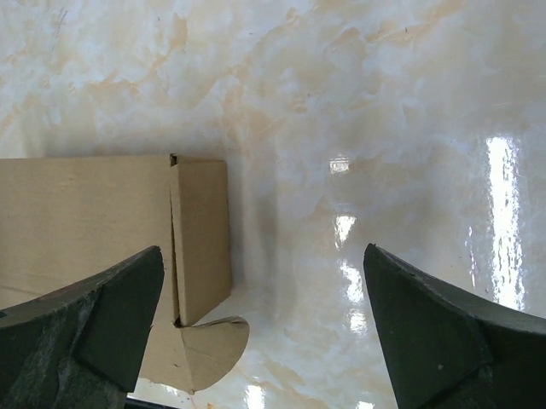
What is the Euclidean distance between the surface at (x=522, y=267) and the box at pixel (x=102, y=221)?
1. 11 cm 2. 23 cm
2

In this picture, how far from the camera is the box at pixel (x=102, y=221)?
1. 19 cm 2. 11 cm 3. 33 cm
1

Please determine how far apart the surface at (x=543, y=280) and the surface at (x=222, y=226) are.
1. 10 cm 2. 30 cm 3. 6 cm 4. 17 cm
4

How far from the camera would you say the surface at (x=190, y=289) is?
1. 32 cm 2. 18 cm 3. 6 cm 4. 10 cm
2

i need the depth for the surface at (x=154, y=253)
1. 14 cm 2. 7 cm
1

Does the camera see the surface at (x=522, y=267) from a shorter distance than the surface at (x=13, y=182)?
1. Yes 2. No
1

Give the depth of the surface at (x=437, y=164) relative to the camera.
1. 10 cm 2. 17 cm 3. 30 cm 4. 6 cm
2

